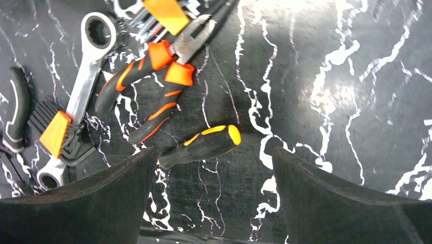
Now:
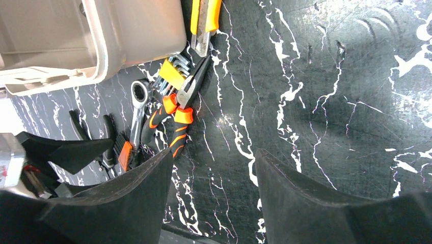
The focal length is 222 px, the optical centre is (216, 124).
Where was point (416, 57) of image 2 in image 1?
out of view
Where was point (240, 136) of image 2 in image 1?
[258, 106]
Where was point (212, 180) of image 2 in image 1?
[204, 162]
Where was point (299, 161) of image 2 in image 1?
[327, 137]
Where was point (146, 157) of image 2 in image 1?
[95, 135]
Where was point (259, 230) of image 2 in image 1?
[257, 216]
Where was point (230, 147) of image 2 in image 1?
[240, 120]
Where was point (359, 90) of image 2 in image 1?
[420, 58]
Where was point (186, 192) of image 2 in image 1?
[158, 181]
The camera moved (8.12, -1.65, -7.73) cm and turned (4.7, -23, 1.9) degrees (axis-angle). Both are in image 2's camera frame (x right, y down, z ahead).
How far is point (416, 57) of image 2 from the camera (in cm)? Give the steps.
Same point in image 1: out of view, so can't triangulate
Depth by eye ≈ 14.3 cm
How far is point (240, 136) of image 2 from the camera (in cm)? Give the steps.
Same point in image 1: (258, 106)
Lens distortion: small
Corrected for the turn = (258, 106) rotated by (-4.7, 23, -1.9) degrees = (363, 120)
Shift in x = 363 - 240 = 123 px
Pixels from centre = 363 - 216 = 147 px
Depth = (focal length × move right - pixels from centre × move ahead) / shift = (222 × 8.12 - 147 × (-7.73)) / 123 = (1802.64 - (-1136.31)) / 123 = 2938.95 / 123 = 23.9 cm
